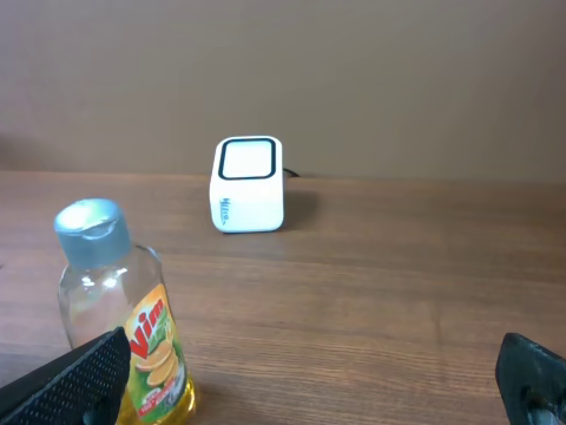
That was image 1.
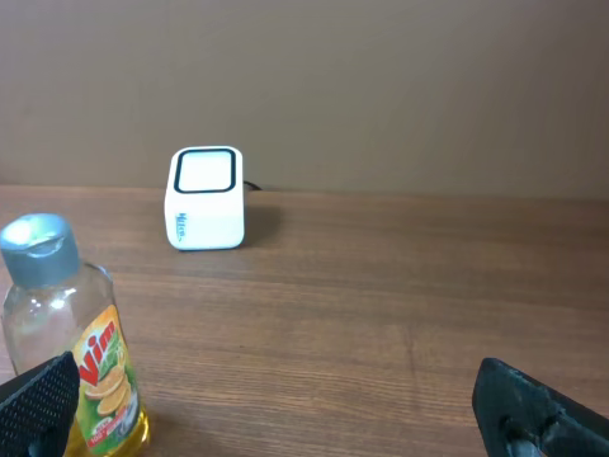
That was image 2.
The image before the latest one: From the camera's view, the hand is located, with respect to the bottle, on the right.
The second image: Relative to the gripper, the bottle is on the left.
